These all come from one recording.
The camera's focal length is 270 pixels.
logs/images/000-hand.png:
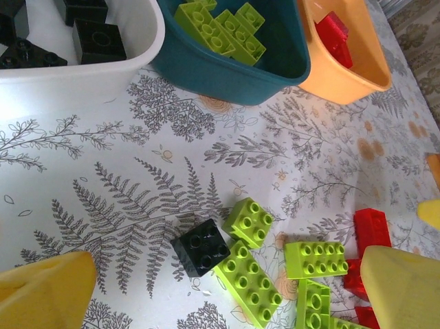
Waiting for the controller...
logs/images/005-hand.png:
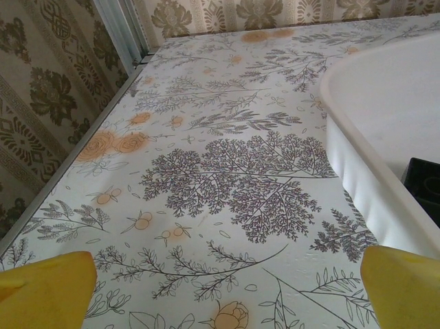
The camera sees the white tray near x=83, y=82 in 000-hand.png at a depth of 15.9cm.
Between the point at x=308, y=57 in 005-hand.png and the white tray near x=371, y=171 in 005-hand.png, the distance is 24.7cm.
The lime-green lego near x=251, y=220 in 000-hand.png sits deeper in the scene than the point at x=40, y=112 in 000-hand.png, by 4.1cm.
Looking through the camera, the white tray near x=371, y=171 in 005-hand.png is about 11.3cm away.
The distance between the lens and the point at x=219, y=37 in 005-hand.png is 40.4cm.
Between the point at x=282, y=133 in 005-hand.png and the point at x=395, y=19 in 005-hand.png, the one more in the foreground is the point at x=282, y=133 in 005-hand.png.
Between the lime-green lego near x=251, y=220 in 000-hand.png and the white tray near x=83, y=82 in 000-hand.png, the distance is 15.5cm.
